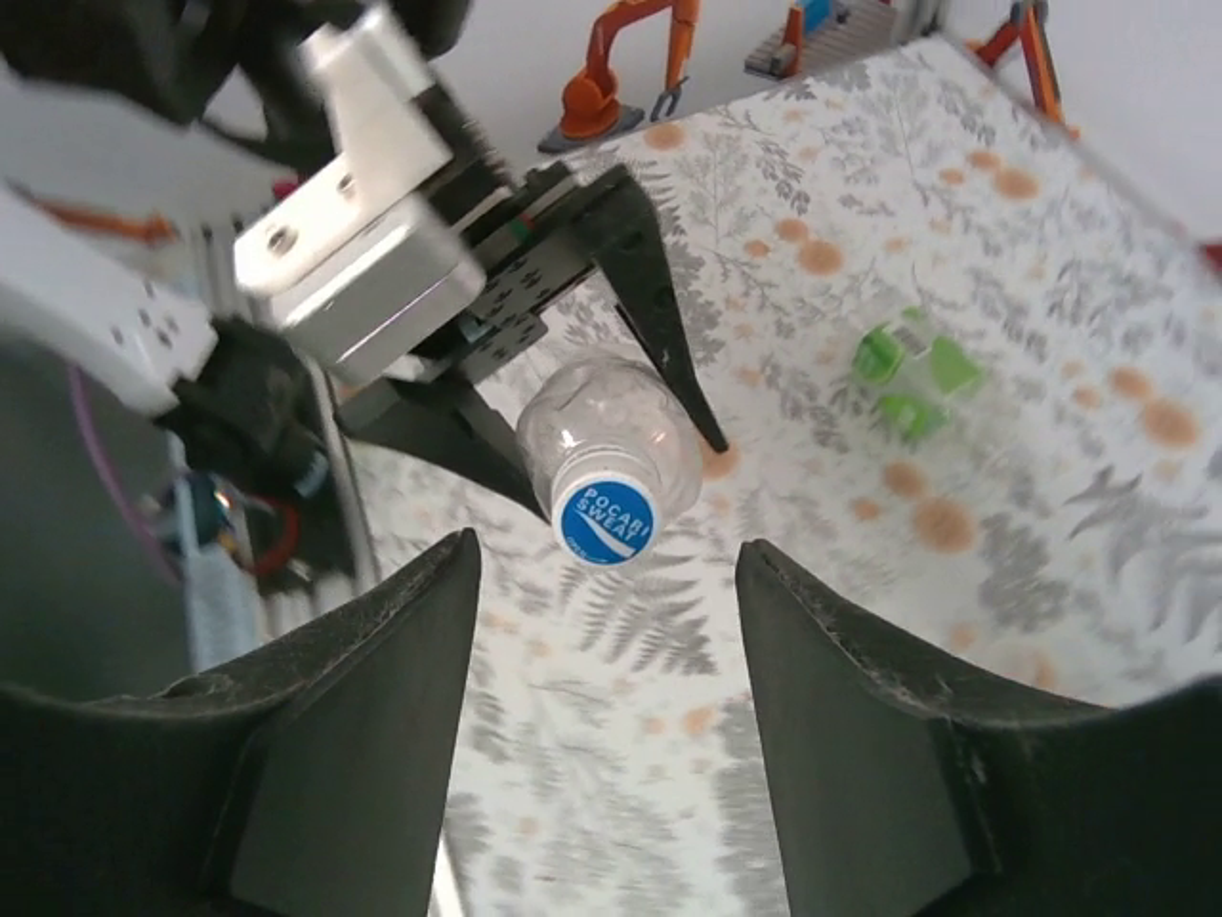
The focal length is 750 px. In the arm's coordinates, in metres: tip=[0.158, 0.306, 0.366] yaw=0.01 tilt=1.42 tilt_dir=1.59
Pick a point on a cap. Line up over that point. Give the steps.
Cap: pixel (604, 507)
Where the gripper would land: (653, 794)
Gap right in the picture ≈ -0.004 m
Gap up in the picture ≈ 0.029 m
Picture right, in the arm's axes = (cos(yaw), sin(yaw)) = (cos(0.01), sin(0.01)) = (1.000, 0.010)
Picture up, in the arm's axes = (-sin(yaw), cos(yaw)) = (-0.010, 1.000)
Move = gap right * picture right + gap up * picture up = -0.004 * (1.000, 0.010) + 0.029 * (-0.010, 1.000) = (-0.004, 0.029) m
Goal = tip + move = (0.158, 0.306) + (-0.004, 0.029) = (0.154, 0.335) m
Length of the move = sqrt((-0.004)^2 + 0.029^2) = 0.029 m
Already lined up (within 0.02 m)? 0.029 >= 0.02, so no
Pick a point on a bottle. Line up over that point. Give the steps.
Bottle: pixel (608, 444)
Where the gripper would land: (653, 794)
Gap right in the picture ≈ -0.003 m
Gap up in the picture ≈ 0.054 m
Picture right, in the arm's axes = (cos(yaw), sin(yaw)) = (cos(0.01), sin(0.01)) = (1.000, 0.010)
Picture up, in the arm's axes = (-sin(yaw), cos(yaw)) = (-0.010, 1.000)
Move = gap right * picture right + gap up * picture up = -0.003 * (1.000, 0.010) + 0.054 * (-0.010, 1.000) = (-0.004, 0.054) m
Goal = tip + move = (0.158, 0.306) + (-0.004, 0.054) = (0.154, 0.360) m
Length of the move = sqrt((-0.004)^2 + 0.054^2) = 0.054 m
Already lined up (within 0.02 m)? 0.054 >= 0.02, so no
